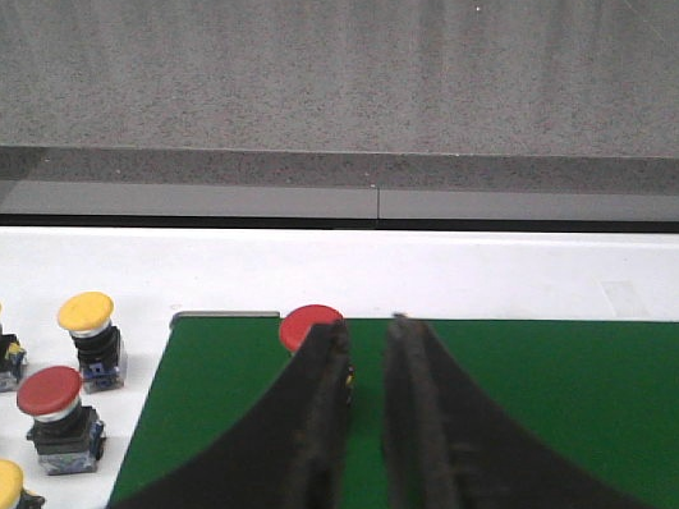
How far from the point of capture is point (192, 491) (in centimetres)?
6.3

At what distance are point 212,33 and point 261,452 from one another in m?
0.84

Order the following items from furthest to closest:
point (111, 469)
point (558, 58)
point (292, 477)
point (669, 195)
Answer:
point (558, 58) → point (669, 195) → point (111, 469) → point (292, 477)

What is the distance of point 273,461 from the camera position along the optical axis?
0.227 feet

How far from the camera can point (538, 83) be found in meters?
0.71

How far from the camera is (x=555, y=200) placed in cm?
62.9

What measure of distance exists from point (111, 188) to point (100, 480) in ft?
0.98

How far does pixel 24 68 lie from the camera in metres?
0.75

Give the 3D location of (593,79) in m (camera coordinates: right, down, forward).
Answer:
(0.299, -0.205, 0.718)

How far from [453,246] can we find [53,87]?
1.550 ft

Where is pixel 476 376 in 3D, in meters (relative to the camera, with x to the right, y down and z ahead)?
(0.091, 0.081, 0.419)

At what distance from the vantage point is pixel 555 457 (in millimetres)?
71

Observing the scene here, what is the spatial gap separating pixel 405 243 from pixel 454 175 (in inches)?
3.38

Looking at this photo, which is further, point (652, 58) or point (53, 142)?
point (652, 58)

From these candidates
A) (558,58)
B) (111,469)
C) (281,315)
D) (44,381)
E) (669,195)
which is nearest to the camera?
(44,381)

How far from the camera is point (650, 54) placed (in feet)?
2.57

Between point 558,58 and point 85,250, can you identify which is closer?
point 85,250

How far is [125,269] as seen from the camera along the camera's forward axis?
0.61 meters

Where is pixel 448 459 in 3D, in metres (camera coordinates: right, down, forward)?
(0.012, 0.023, 0.070)

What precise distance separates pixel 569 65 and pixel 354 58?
265 mm

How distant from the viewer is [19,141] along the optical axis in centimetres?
61.2

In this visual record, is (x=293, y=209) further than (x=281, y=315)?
Yes

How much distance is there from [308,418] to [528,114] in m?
0.63
